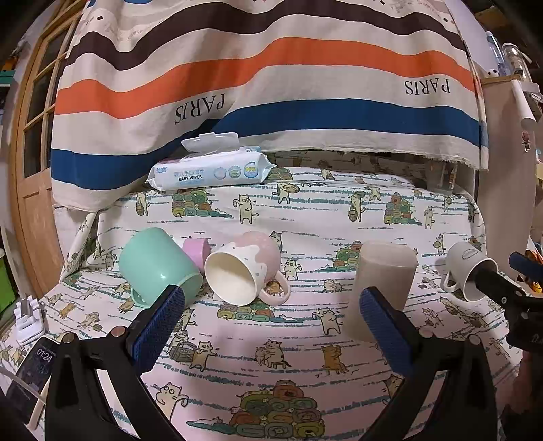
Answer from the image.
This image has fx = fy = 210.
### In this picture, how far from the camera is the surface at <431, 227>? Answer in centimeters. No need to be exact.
37

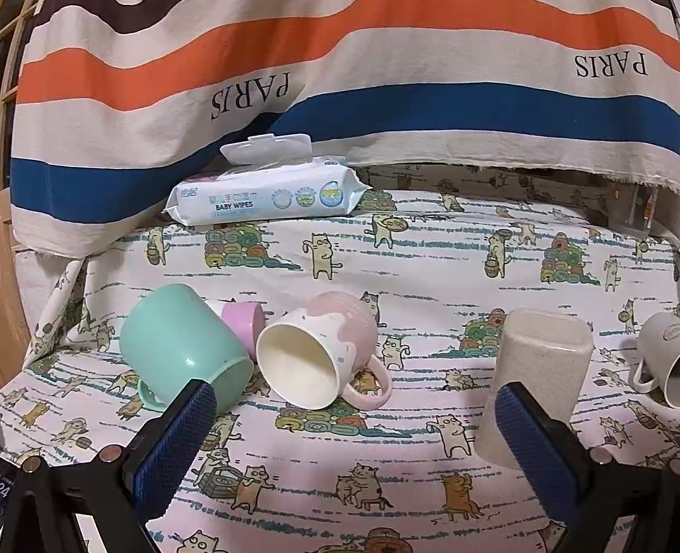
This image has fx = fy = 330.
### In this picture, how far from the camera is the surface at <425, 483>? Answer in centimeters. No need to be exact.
19

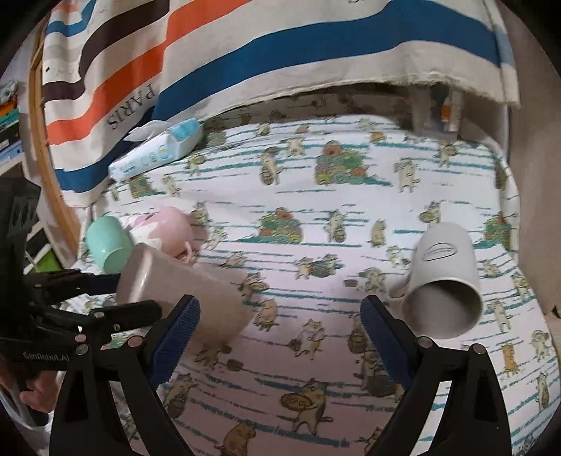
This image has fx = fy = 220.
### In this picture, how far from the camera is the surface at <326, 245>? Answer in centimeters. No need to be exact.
32

